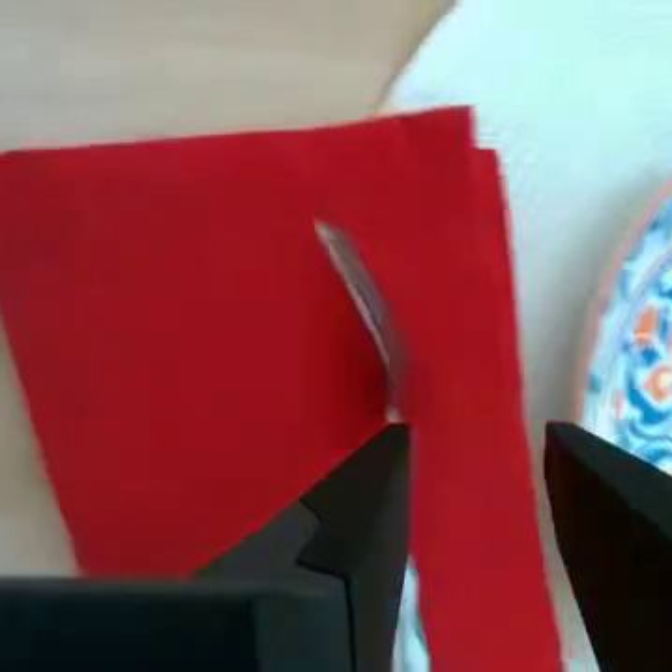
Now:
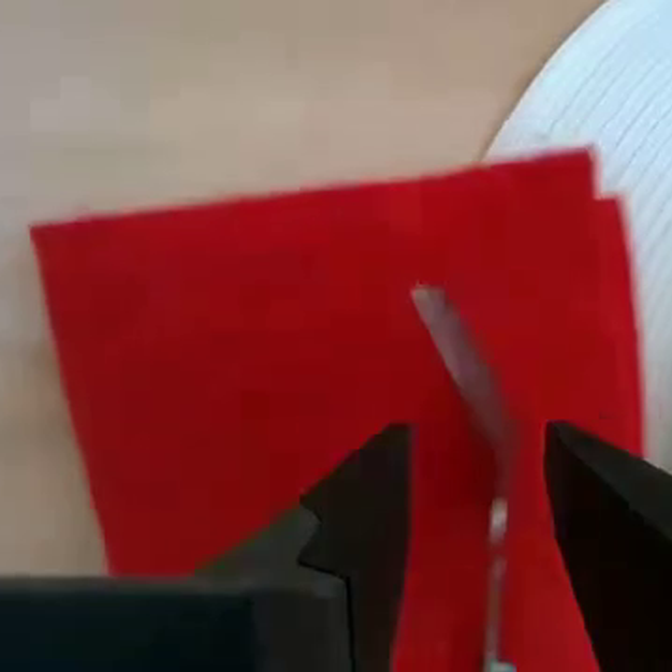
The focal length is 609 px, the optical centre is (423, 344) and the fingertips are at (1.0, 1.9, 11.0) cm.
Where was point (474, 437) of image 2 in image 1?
[369, 354]
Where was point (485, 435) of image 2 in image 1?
[382, 357]
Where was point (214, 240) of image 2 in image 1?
[135, 177]
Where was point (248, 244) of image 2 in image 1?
[166, 182]
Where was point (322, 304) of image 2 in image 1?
[235, 239]
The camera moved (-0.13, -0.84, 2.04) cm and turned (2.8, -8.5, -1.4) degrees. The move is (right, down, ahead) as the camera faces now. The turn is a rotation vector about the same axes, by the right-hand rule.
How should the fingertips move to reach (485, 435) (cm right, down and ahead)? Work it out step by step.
In image 1: (382, 357)
Lens distortion: small
With the camera's turn undone = (382, 357) rotated by (-2.8, 8.5, 1.4) degrees = (472, 387)
Parallax in y = 387 - 435 = -48 px
Pixels from centre = 387 - 344 = 43 px
Depth = (focal length × move down - pixels from centre × move ahead) / parallax = (609 × (-0.84) - 43 × 2.04) / (-48) = (-511.56 - 87.72) / (-48) = -599.28 / (-48) = 12.5 cm
Right of the camera = (x - centre x) × depth / focal length = (485 - 423) × 12.5 / 609 = 1.3 cm
Down from the camera = (y - centre y) × depth / focal length = (435 - 344) × 12.5 / 609 = 1.9 cm
Offset = (right, down, depth) - fingertips = (1.3, 1.9, 12.5) - (1.0, 1.9, 11.0) = (0.3, 0.0, 1.5) cm
Between the fingers? maybe
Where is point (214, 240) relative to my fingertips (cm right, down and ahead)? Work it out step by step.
In image 1: (135, 177)
Lens distortion: small, but the shift is too small to rely on once the turn is undone
Depth ≈ 10.9 cm
Right of the camera = (x - centre x) × depth / focal length = (214 - 423) × 10.9 / 609 = -3.7 cm
Down from the camera = (y - centre y) × depth / focal length = (240 - 344) × 10.9 / 609 = -1.9 cm
Offset = (right, down, depth) - fingertips = (-3.7, -1.9, 10.9) - (1.0, 1.9, 11.0) = (-4.7, -3.8, -0.1) cm
Between the fingers? no
